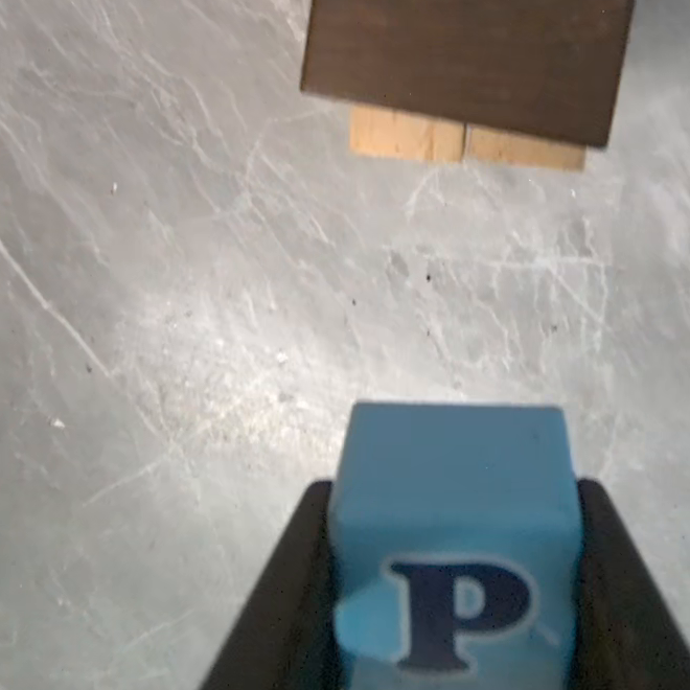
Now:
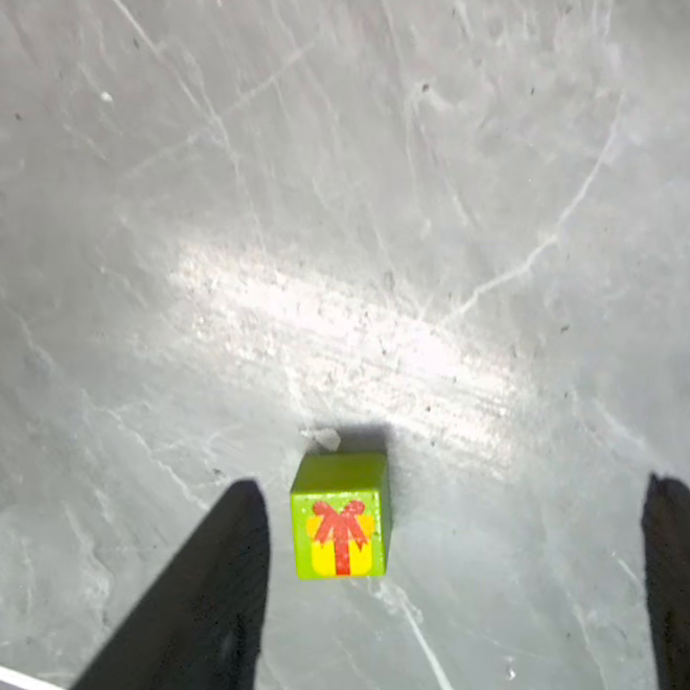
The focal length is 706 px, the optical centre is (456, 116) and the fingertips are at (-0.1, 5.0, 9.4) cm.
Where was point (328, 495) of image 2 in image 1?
out of view
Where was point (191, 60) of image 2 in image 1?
[148, 385]
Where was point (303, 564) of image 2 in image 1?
out of view
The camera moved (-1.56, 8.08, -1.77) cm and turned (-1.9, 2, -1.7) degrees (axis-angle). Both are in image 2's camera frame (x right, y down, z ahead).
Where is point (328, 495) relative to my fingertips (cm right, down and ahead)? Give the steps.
In image 1: out of view, so can't triangulate
Depth ≈ 22.1 cm
Right of the camera ≈ -4.0 cm
Down from the camera ≈ 11.1 cm
From the fingertips = (right, down, depth) - fingertips = (-4.0, 11.1, 22.1) - (-0.1, 5.0, 9.4) = (-3.9, 6.1, 12.7) cm
Between the fingers? no
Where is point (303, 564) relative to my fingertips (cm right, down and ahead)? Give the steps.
In image 1: out of view, so can't triangulate
Depth ≈ 22.4 cm
Right of the camera ≈ -4.9 cm
Down from the camera ≈ 13.3 cm
From the fingertips = (right, down, depth) - fingertips = (-4.9, 13.3, 22.4) - (-0.1, 5.0, 9.4) = (-4.8, 8.3, 13.0) cm
Between the fingers? no
